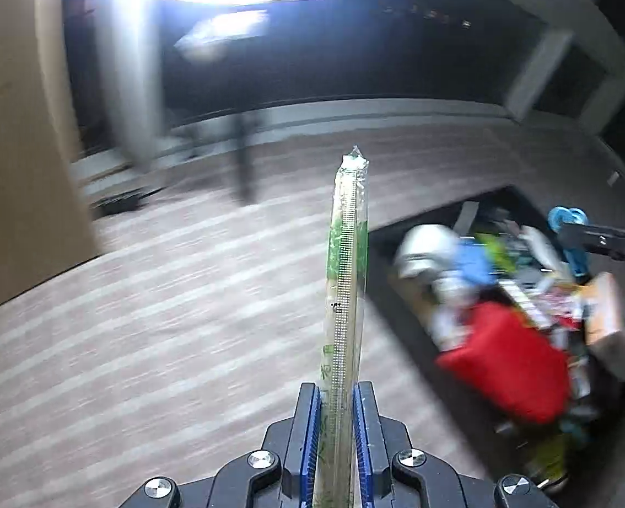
Q1. So which is further, the pale woven mat at (150,344) or pixel (450,252)?
A1. pixel (450,252)

Q2. Could you figure out which of the red pouch at (508,361) and the dark container at (387,256) is farther away?
A2. dark container

Q3. For this image, determine the depth of pixel (228,336). Measure in centimeters. Number only.
A3. 30.8

Q4. quick check: pixel (268,492) or pixel (224,319) closer to cam?
A4. pixel (268,492)

Q5. Depth reading at pixel (613,416) (centimeters)? Number only.
A5. 29.0

Q6. Give the depth of pixel (268,300) relative to the camera. Measure in centimeters. Number only.
A6. 33.8

